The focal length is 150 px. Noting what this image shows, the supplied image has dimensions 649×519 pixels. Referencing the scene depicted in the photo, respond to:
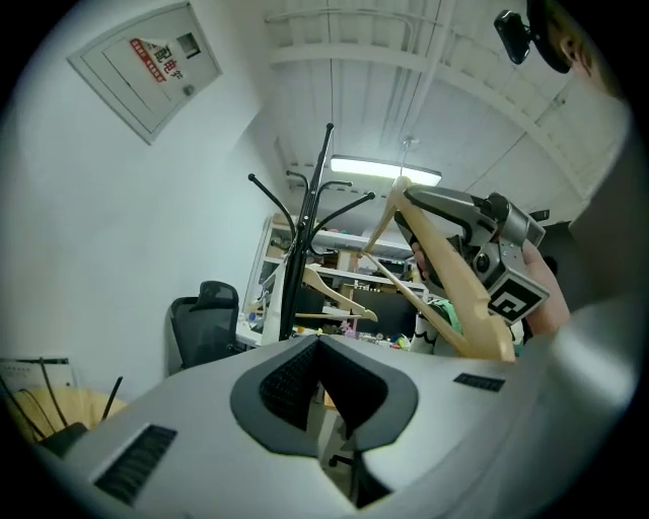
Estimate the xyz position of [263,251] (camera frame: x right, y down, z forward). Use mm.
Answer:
(-711, -40, 1778)

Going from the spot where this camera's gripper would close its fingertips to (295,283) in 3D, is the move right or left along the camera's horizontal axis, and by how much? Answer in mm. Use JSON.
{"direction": "left", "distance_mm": 82}

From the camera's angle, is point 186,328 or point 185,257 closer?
point 186,328

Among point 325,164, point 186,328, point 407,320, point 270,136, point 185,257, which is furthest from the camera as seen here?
point 325,164

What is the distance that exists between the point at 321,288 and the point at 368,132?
1857 millimetres

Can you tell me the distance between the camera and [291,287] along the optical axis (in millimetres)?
410

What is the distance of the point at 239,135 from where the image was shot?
797 mm

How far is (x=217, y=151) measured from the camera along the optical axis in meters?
0.675

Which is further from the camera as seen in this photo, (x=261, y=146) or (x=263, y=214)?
(x=263, y=214)

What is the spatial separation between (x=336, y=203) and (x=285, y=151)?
1162 mm

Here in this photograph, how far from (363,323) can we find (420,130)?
6.733ft

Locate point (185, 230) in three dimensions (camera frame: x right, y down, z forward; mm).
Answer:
(-726, -130, 648)

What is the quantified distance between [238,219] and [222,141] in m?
0.745

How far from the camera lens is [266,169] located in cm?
162.4

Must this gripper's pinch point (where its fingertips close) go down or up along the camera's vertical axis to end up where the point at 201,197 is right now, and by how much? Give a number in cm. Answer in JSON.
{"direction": "up", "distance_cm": 38.9}

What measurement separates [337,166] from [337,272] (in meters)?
1.157

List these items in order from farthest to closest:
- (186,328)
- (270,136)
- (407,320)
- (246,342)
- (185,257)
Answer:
(270,136) → (407,320) → (246,342) → (185,257) → (186,328)

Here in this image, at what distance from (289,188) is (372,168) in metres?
1.592

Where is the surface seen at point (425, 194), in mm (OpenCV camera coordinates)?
(113, -67, 144)

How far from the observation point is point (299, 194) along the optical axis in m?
2.678

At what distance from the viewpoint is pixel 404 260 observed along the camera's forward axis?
2.272 metres

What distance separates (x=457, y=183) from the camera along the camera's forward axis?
171.3cm

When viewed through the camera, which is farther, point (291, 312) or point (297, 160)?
point (297, 160)

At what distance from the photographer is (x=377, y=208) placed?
98.70 inches

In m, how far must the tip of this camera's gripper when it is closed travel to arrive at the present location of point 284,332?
0.330

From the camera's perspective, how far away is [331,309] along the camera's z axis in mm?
1633

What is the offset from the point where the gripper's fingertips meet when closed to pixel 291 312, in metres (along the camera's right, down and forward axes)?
(-0.092, 0.104, 0.290)
